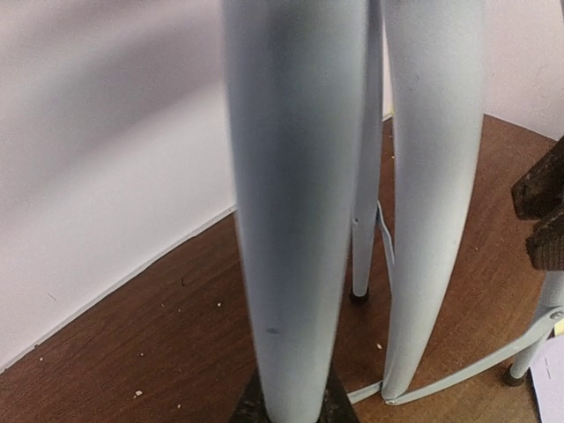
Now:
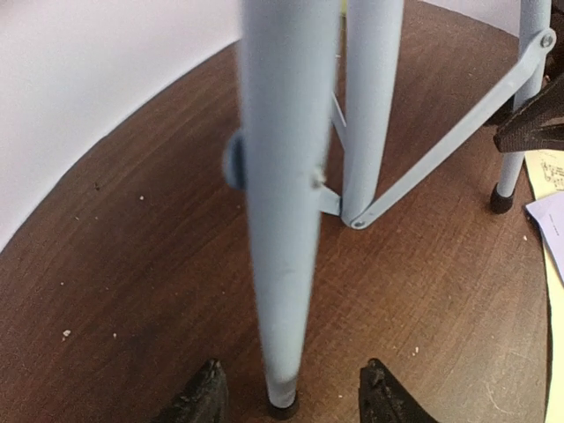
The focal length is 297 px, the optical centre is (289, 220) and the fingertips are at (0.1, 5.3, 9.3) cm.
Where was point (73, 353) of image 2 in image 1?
[141, 410]
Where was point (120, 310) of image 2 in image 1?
[187, 389]
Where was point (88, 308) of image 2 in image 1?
[161, 381]
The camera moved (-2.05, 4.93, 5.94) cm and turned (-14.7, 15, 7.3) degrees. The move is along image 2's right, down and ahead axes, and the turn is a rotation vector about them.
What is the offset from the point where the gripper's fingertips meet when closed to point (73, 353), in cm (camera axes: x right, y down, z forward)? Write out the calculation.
Match in image 1: (141, 410)
Lens distortion: too large to triangulate
Estimated depth ~ 17.8 cm
Right of the camera ~ -17.3 cm
Down from the camera ~ 10.7 cm
Offset = (right, down, depth) - fingertips = (-17.3, 10.7, 17.8) - (0.1, 5.3, 9.3) = (-17.4, 5.4, 8.5) cm
Between the fingers? no
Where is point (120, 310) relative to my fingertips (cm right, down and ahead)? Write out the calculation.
Match in image 1: (187, 389)
Lens distortion: too large to triangulate
Estimated depth ~ 19.4 cm
Right of the camera ~ -12.9 cm
Down from the camera ~ 6.9 cm
Offset = (right, down, depth) - fingertips = (-12.9, 6.9, 19.4) - (0.1, 5.3, 9.3) = (-13.0, 1.6, 10.1) cm
Between the fingers? no
